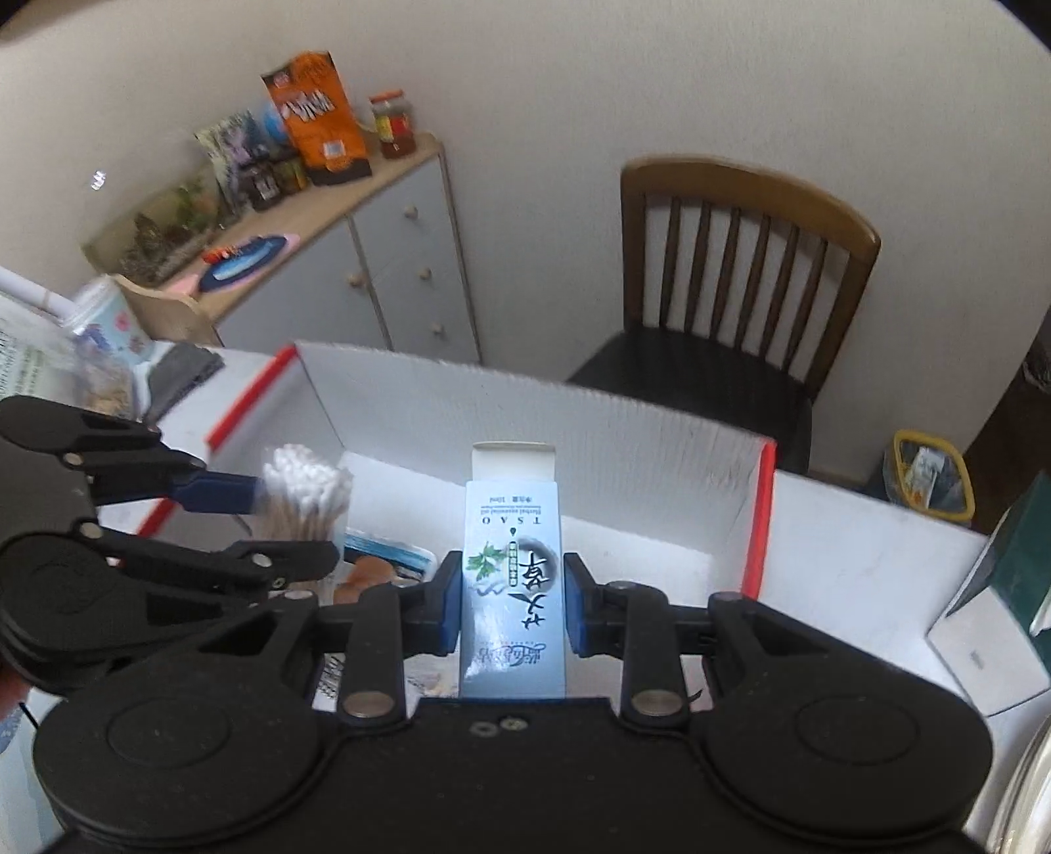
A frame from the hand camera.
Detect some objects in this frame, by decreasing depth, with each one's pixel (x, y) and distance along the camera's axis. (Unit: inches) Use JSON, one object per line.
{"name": "wooden chair", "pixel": [757, 392], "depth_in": 32.0}
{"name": "glass jar", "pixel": [391, 110], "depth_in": 28.3}
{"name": "glass jar", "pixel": [290, 173], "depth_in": 28.1}
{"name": "glass jar", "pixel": [257, 180], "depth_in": 26.6}
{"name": "white cabinet", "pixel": [322, 293], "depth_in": 25.7}
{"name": "orange snack bag", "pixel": [308, 93], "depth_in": 23.5}
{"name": "blue plate", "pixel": [256, 253], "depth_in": 22.5}
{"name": "wooden chair", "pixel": [161, 314], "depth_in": 18.8}
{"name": "dark gray cloth", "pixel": [186, 366], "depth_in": 17.8}
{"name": "white cardboard box", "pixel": [678, 504], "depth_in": 9.9}
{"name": "green and white box", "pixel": [513, 621], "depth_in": 4.7}

